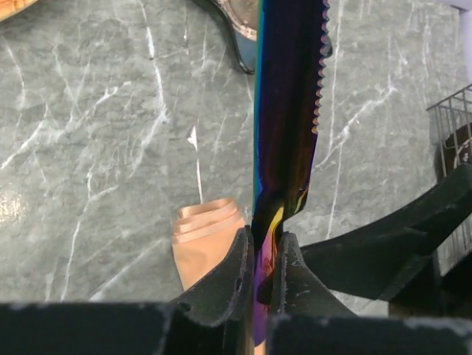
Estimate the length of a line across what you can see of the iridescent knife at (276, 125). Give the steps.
Real size ≈ 1.9 cm
Edge pixels: (255, 124), (316, 127)
Size in pixels = √((316 - 255)² + (127 - 124)²) = 61 px
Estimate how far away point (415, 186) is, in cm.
62.4
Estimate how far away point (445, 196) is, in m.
0.17
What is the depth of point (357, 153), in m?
0.56
